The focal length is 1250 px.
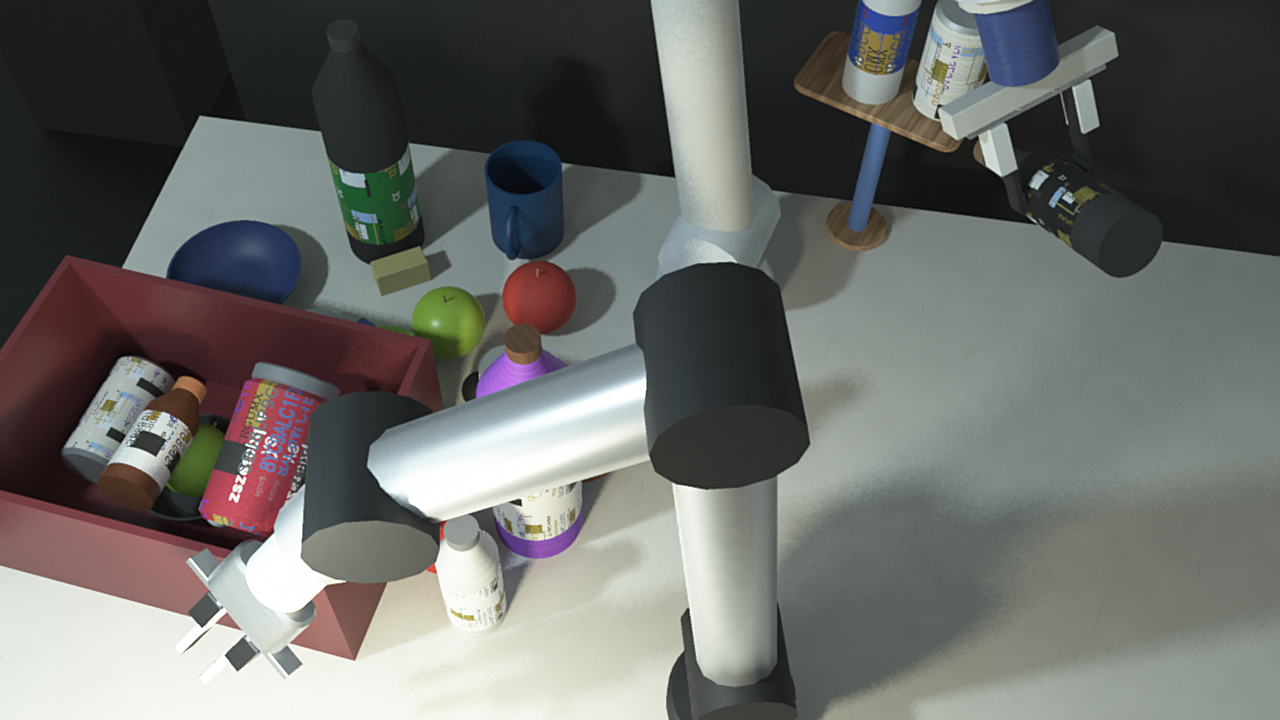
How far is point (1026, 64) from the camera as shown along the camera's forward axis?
3.344 ft

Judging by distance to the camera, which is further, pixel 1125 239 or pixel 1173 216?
pixel 1173 216

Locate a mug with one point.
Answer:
(525, 214)

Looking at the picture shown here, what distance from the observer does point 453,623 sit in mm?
1185

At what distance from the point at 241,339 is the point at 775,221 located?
573 millimetres

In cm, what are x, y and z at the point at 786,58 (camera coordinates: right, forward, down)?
(17.8, 151.7, -36.7)

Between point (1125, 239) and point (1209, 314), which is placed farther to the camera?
point (1209, 314)

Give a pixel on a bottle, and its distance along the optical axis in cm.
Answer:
(471, 578), 109.3 cm

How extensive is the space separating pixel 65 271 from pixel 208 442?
0.716 ft

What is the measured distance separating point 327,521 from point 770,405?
300mm

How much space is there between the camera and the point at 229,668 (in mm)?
1167

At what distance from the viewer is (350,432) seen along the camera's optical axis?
807 mm

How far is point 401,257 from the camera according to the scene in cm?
141.4

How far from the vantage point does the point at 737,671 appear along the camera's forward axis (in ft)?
3.271

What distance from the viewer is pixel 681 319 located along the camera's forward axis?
0.684 m

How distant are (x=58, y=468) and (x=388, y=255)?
1.359ft

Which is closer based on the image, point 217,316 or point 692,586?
point 692,586

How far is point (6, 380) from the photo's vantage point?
116.8 cm

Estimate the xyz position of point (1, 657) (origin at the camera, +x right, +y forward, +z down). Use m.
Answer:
(-0.598, 1.168, 0.278)
